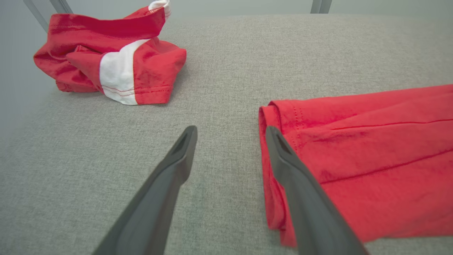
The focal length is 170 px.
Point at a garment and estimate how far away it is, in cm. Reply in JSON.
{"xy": [370, 140], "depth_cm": 12.7}
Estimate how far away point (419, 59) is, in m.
0.201
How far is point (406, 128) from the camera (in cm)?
12.7
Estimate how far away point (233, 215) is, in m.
0.120
